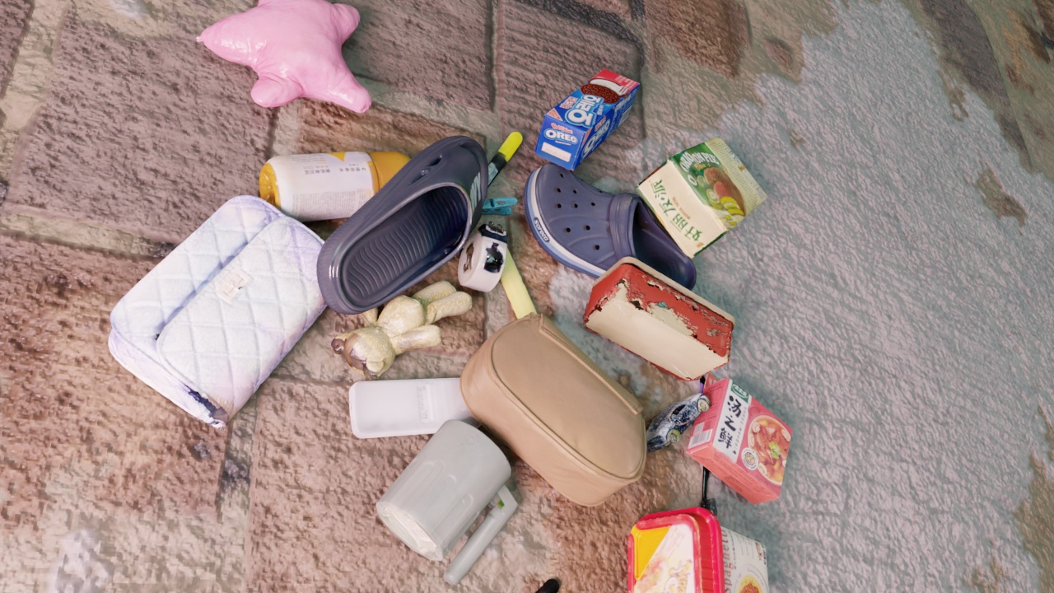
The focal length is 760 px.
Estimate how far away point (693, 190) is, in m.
0.957
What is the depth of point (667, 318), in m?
0.855
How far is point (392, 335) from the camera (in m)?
0.738
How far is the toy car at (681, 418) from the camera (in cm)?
87.9
